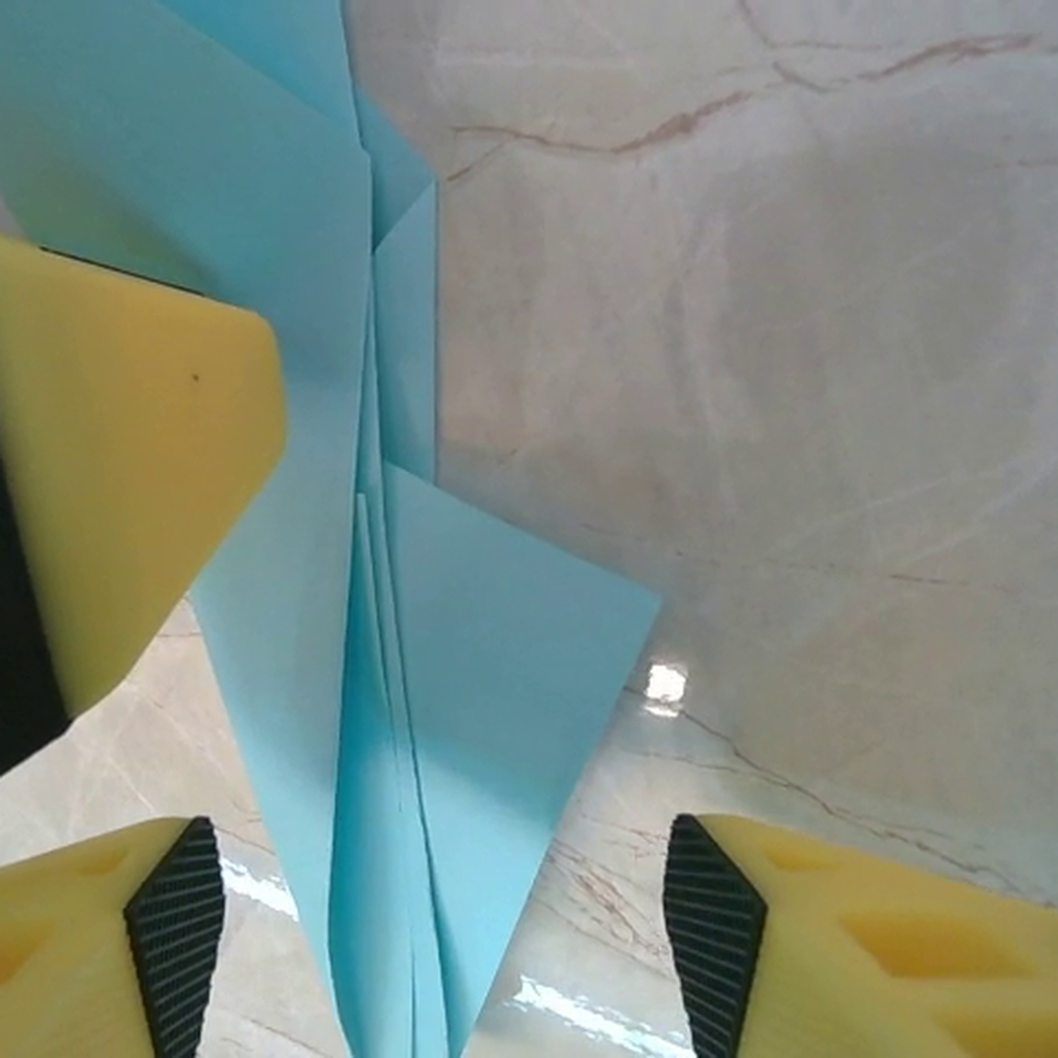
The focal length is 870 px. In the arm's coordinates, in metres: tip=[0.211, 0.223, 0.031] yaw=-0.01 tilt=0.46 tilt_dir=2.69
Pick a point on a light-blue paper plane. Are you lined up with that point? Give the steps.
Light-blue paper plane: at (422, 662)
Spot straight below the gripper: (511, 762)
Offset right in the image ≈ -0.012 m
Offset up in the image ≈ 0.012 m
Image right, in the arm's axes = (cos(yaw), sin(yaw)) = (cos(-0.01), sin(-0.01)) = (1.000, -0.010)
Image up, in the arm's axes = (-sin(yaw), cos(yaw)) = (0.010, 1.000)
Move = offset right × image right + offset up × image up = -0.012 × (1.000, -0.010) + 0.012 × (0.010, 1.000) = (-0.012, 0.012) m
Goal = tip + move = (0.211, 0.223) + (-0.012, 0.012) = (0.199, 0.235) m
Length of the move = √((-0.012)² + 0.012²) = 0.017 m
Lined up (within 0.02 m)? 0.017 < 0.02, so yes
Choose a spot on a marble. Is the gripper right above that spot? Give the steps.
Marble: at (794, 263)
Spot straight below the gripper: (511, 762)
Offset right in the image ≈ 0.028 m
Offset up in the image ≈ 0.060 m
Image right, in the arm's axes = (cos(yaw), sin(yaw)) = (cos(-0.01), sin(-0.01)) = (1.000, -0.010)
Image up, in the arm's axes = (-sin(yaw), cos(yaw)) = (0.010, 1.000)
Move = offset right × image right + offset up × image up = 0.028 × (1.000, -0.010) + 0.060 × (0.010, 1.000) = (0.029, 0.060) m
Goal = tip + move = (0.211, 0.223) + (0.029, 0.060) = (0.240, 0.283) m
Length of the move = √(0.029² + 0.060²) = 0.067 m
Lined up (within 0.02 m)? 0.067 ≥ 0.02, so no
